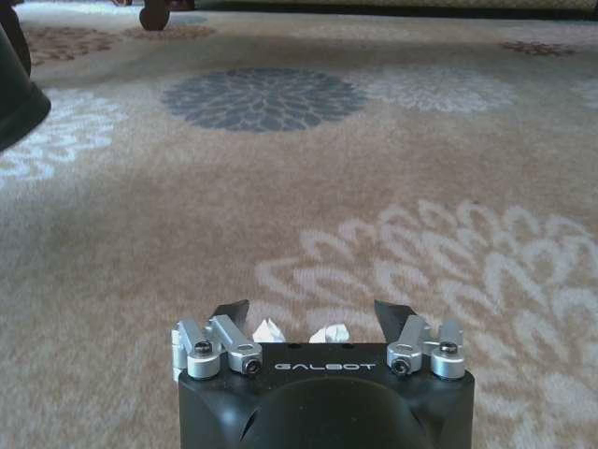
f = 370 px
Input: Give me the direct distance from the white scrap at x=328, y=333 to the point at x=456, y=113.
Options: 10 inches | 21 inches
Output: 21 inches
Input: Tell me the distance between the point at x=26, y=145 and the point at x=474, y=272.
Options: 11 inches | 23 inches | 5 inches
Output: 23 inches
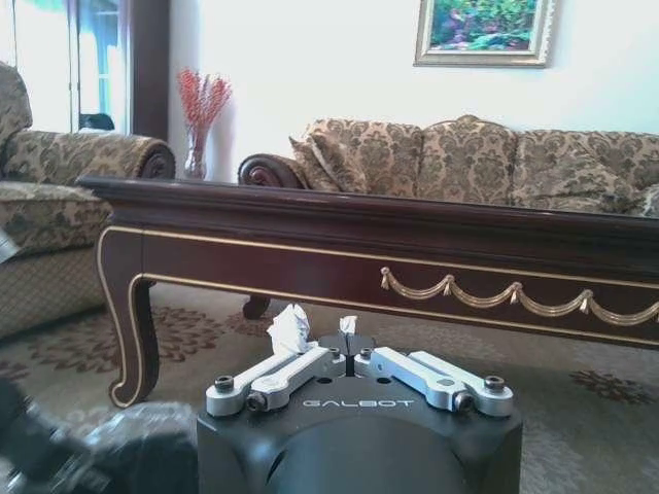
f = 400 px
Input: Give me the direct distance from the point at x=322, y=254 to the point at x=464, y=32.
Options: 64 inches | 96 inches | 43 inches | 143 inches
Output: 96 inches
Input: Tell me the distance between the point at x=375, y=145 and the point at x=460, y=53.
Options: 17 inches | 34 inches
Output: 34 inches
